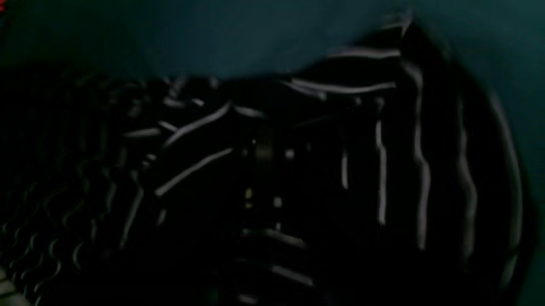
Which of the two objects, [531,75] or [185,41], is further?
[185,41]

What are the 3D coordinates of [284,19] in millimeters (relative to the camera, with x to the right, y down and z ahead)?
(10, -113, 197)

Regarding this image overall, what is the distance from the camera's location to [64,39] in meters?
0.25

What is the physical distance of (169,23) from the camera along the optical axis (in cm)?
22.0

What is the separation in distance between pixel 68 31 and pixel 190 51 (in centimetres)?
15.1

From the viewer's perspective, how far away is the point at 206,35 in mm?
211

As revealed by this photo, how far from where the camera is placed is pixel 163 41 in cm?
21.9

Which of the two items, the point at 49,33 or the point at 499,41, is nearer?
the point at 499,41

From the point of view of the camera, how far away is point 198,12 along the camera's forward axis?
0.705 ft

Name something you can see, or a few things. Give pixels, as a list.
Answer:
- t-shirt (383, 148)

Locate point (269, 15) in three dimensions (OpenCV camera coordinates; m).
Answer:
(-0.003, -0.119, 0.200)

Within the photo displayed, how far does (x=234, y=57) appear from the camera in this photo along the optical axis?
202 mm

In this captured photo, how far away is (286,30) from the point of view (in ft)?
0.64

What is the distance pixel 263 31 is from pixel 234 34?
26 millimetres

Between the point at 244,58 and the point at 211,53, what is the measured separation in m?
0.03

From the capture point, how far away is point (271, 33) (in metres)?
0.20
